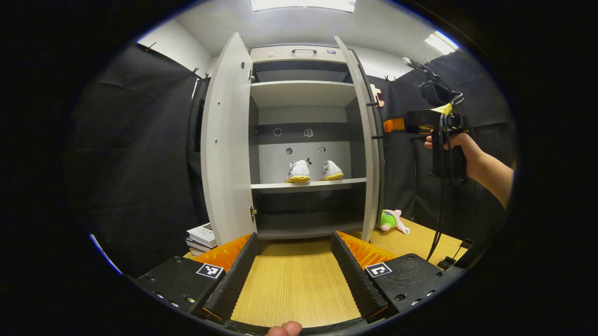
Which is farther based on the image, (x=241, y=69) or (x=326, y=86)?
(x=326, y=86)

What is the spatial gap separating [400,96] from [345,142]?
811 mm

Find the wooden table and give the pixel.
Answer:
[294, 294]

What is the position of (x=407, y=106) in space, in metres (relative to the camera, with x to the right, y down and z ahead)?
(0.858, -0.568, 0.830)

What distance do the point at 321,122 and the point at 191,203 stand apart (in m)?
0.995

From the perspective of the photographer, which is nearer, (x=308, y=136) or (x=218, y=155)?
(x=218, y=155)

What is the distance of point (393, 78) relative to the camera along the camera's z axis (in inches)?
35.57

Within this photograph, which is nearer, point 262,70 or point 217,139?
point 217,139

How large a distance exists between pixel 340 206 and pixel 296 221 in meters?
0.276

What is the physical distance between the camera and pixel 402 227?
0.522m

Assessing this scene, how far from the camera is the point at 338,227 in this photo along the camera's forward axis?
49.4cm

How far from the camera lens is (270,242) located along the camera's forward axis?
1.933 feet

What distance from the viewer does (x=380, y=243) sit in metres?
0.483

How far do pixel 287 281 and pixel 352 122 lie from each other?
0.790 metres

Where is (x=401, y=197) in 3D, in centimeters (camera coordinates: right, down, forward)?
(79.8, 24.2, 93.3)

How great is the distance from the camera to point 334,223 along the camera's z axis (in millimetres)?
531

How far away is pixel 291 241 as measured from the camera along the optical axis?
600 mm

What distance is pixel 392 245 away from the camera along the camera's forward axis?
44.3 cm
